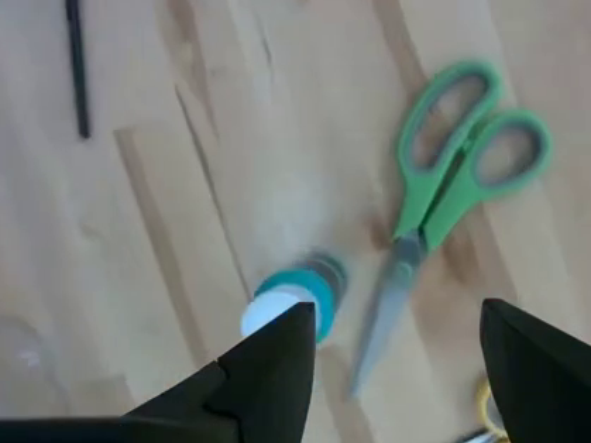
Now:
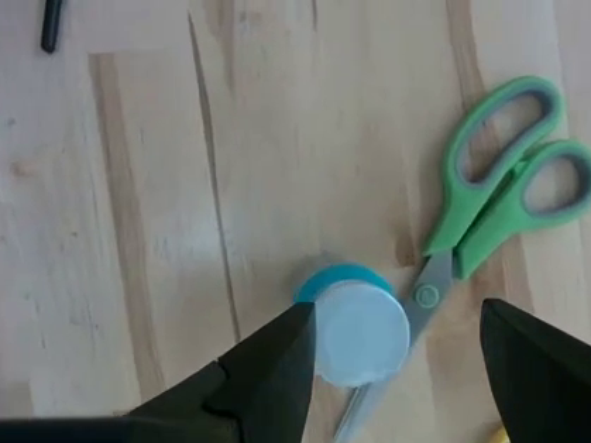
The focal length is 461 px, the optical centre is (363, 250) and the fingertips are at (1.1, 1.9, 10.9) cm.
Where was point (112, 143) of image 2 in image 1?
[141, 195]
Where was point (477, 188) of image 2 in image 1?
[429, 173]
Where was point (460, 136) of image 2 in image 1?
[406, 130]
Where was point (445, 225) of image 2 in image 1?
[405, 211]
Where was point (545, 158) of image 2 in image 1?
[491, 132]
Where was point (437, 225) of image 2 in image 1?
[400, 211]
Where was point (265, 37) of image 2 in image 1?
[233, 84]
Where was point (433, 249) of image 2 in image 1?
[399, 232]
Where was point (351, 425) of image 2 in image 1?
[362, 382]
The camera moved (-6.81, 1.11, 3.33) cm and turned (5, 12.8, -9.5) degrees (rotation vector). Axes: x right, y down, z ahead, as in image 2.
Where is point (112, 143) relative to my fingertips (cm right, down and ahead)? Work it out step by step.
Same point in image 1: (141, 195)
Lens distortion: small
With the camera's turn undone = (141, 195) rotated by (-5, -12.8, 9.5) degrees = (11, 180)
Parallax in x = 11 − 112 = -101 px
Pixels from centre = 11 − 363 = -352 px
Depth = (focal length × move right − pixels from centre × move ahead) ÷ parallax = (461 × (-6.81) − (-352) × 3.33) ÷ (-101) = (-3139.41 − (-1172.16)) ÷ (-101) = -1967.25 ÷ (-101) = 19.5 cm
Right of the camera = (x − centre x) × depth ÷ focal length = (112 − 363) × 19.5 ÷ 461 = -10.6 cm
Down from the camera = (y − centre y) × depth ÷ focal length = (143 − 250) × 19.5 ÷ 461 = -4.5 cm
From the fingertips = (right, down, depth) − fingertips = (-10.6, -4.5, 19.5) − (1.1, 1.9, 10.9) = (-11.7, -6.4, 8.6) cm
If I closed now, would that point be between the fingertips? no
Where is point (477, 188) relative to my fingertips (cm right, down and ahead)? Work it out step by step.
Same point in image 1: (429, 173)
Lens distortion: small
With the camera's turn undone = (429, 173) rotated by (-5, -12.8, 9.5) degrees = (334, 218)
Parallax in x = 334 − 477 = -143 px
Pixels from centre = 334 − 363 = -29 px
Depth = (focal length × move right − pixels from centre × move ahead) ÷ parallax = (461 × (-6.81) − (-29) × 3.33) ÷ (-143) = (-3139.41 − (-96.57)) ÷ (-143) = -3042.84 ÷ (-143) = 21.3 cm
Right of the camera = (x − centre x) × depth ÷ focal length = (477 − 363) × 21.3 ÷ 461 = 5.3 cm
Down from the camera = (y − centre y) × depth ÷ focal length = (188 − 250) × 21.3 ÷ 461 = -2.9 cm
From the fingertips = (right, down, depth) − fingertips = (5.3, -2.9, 21.3) − (1.1, 1.9, 10.9) = (4.2, -4.8, 10.4) cm
If I closed now, would that point be between the fingertips? no
